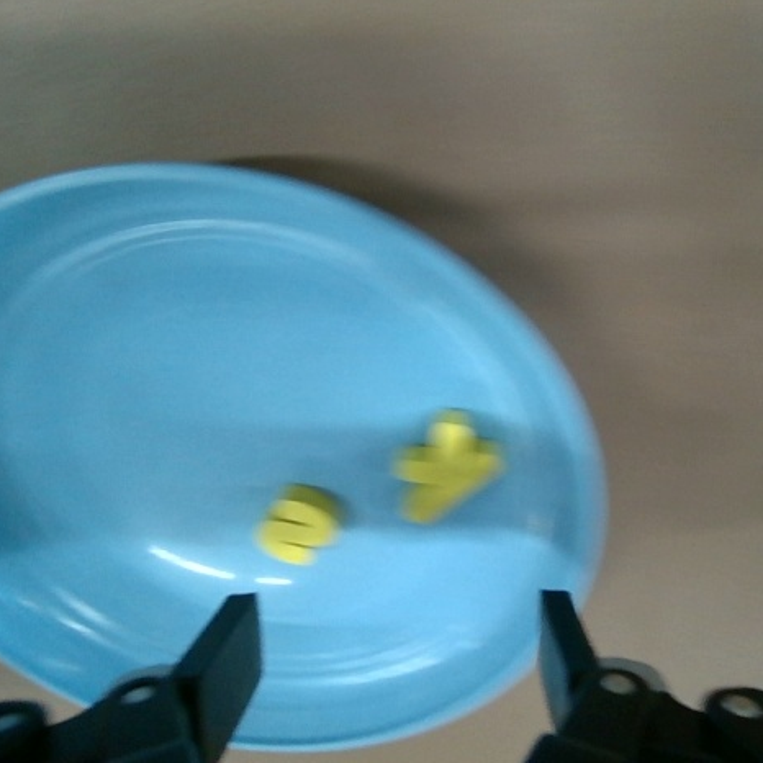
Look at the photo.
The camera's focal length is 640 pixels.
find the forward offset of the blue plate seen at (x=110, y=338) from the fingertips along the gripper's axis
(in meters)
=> 0.011 meters.
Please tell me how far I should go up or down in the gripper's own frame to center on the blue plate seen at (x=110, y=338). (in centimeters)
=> Up: 7.2 centimeters.
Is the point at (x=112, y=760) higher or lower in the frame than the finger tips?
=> Lower.
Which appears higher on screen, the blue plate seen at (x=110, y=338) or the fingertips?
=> The blue plate seen at (x=110, y=338).
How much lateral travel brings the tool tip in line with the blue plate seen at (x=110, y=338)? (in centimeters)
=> Left: 7.8 centimeters.
